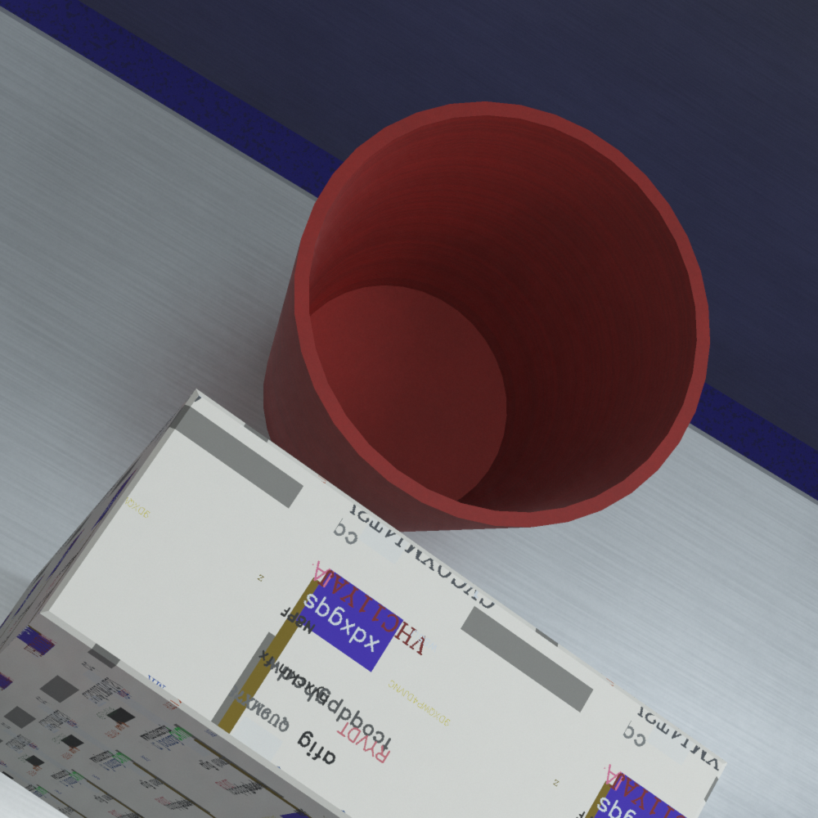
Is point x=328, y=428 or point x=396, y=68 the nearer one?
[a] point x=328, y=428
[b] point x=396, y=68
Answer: [a] point x=328, y=428
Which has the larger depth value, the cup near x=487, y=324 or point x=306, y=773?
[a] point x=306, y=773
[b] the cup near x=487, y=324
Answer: [b] the cup near x=487, y=324
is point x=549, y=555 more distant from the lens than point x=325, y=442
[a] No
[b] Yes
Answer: [b] Yes
